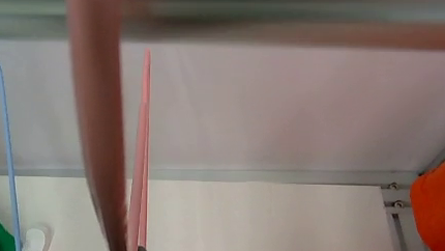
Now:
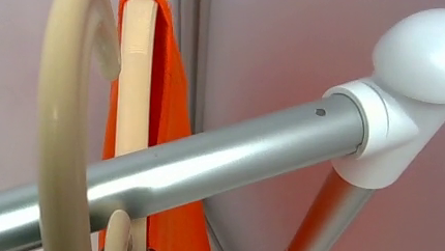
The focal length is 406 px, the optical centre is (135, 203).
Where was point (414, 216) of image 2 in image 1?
out of view
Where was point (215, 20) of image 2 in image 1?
out of view
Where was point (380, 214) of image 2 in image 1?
out of view
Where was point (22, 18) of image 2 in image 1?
out of view
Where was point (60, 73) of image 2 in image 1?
moved
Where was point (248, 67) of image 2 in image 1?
out of view
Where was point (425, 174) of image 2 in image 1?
out of view
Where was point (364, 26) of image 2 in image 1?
out of view
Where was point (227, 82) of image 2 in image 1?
out of view
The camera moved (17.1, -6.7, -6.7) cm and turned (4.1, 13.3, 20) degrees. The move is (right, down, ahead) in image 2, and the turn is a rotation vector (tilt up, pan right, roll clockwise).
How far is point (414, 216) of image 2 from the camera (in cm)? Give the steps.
Match in image 1: out of view, so can't triangulate
Depth by eye ~ 26.9 cm
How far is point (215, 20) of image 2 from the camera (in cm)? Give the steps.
Match in image 1: out of view, so can't triangulate
Depth by eye ~ 45.0 cm
